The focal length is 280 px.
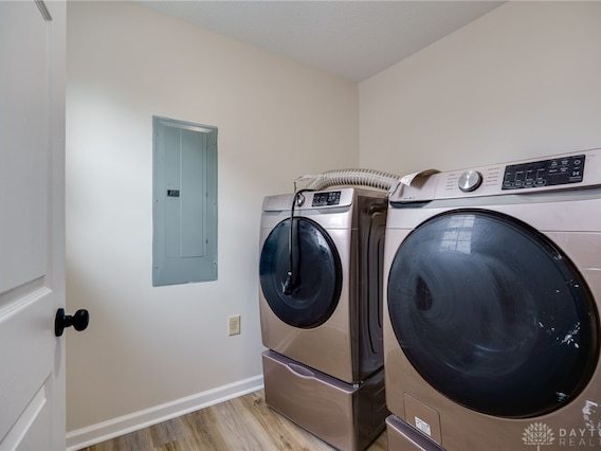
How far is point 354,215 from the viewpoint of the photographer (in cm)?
122

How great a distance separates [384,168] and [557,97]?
3.44ft

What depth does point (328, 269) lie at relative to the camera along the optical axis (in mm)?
1261

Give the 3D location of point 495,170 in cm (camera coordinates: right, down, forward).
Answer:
(56, -16, 80)

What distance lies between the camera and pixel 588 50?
1266 mm

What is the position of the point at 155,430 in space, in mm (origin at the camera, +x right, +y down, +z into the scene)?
(-763, 1073, 1481)

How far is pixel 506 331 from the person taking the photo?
0.74 meters

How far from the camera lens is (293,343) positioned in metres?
1.44

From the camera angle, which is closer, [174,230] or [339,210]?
[339,210]

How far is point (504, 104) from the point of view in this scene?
1.54 m

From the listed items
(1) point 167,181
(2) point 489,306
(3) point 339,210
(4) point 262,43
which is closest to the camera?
(2) point 489,306

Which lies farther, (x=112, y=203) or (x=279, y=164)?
(x=279, y=164)

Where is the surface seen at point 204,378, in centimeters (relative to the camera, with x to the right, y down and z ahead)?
(-57, 92, 169)

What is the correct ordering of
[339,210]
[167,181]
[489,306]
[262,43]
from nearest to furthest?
[489,306], [339,210], [167,181], [262,43]

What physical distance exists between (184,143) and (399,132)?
1.50 meters

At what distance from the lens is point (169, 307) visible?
1.59 meters

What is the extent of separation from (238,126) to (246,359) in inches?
59.6

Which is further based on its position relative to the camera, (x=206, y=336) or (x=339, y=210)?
(x=206, y=336)

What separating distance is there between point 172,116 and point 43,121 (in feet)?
3.55

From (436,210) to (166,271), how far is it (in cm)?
140

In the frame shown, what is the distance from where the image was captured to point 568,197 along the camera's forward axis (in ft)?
2.19

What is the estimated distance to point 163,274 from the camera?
1568 mm

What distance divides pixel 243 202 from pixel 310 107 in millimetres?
943
